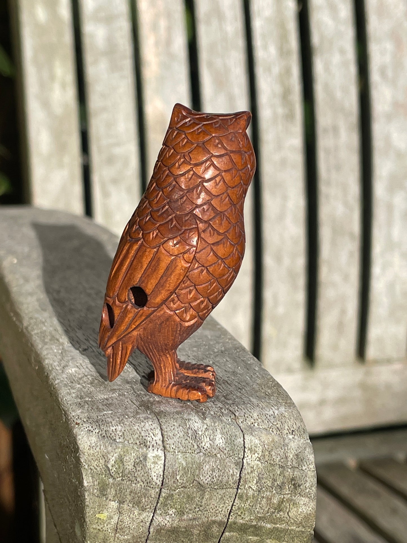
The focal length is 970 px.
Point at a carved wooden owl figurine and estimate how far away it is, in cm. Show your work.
Location: (179, 249)
Endpoints: (148, 390), (216, 114)
Apparent span = √((216 - 148)² + (390 - 114)²) = 284 px
True span ≈ 7.7 cm
Distance = focal length · true span / apparent span = 970 · 7.7 / 284 = 26.3 cm
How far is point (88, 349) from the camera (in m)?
0.30
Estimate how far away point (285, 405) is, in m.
0.27
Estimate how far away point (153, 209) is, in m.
0.27
